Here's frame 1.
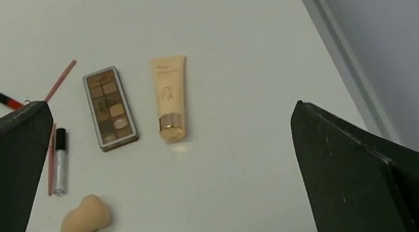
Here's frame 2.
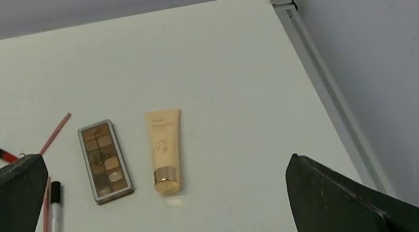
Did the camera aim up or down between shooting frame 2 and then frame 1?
down
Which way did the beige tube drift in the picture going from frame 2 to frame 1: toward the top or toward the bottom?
toward the top
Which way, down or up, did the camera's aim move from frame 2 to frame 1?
down
